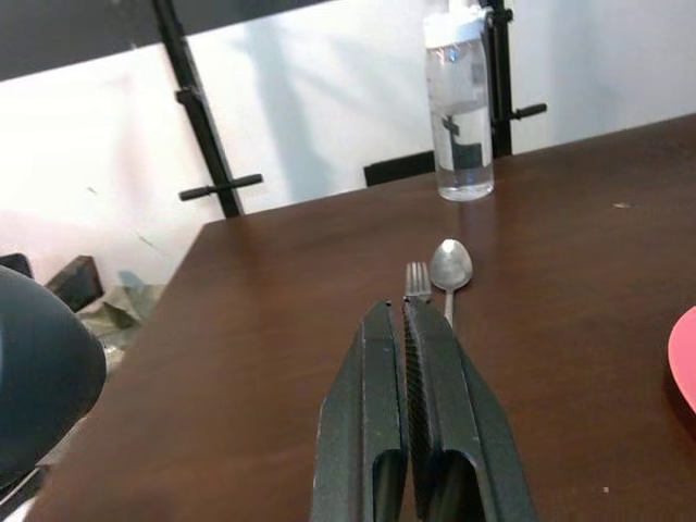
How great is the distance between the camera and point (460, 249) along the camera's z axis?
0.41 m

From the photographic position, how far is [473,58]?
19.06 inches

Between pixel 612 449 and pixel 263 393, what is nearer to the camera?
pixel 612 449

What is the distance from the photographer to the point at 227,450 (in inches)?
11.34

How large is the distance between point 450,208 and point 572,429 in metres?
0.34

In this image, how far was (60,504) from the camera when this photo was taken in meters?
0.28

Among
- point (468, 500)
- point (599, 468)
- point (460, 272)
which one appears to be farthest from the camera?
point (460, 272)

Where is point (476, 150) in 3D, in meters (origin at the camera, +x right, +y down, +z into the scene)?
(0.155, -0.126, 0.537)

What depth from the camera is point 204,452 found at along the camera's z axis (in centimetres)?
29.2

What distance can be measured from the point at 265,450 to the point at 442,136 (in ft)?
1.33

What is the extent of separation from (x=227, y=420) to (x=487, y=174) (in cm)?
41.8

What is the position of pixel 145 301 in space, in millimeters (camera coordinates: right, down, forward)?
(-452, 104, 979)

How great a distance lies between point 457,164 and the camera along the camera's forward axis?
54.8 centimetres

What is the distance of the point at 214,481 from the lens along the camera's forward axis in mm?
269

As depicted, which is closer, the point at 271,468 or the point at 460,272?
the point at 271,468

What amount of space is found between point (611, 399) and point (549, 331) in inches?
2.73

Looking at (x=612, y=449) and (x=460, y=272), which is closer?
(x=612, y=449)

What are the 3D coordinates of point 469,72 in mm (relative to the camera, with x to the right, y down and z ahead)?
(134, -203, 492)

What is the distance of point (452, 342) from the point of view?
0.09 metres

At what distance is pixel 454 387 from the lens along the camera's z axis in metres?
0.07

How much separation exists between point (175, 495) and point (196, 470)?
0.060ft

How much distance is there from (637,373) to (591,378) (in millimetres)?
26

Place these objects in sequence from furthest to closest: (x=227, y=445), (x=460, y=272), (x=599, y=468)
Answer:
(x=460, y=272)
(x=227, y=445)
(x=599, y=468)
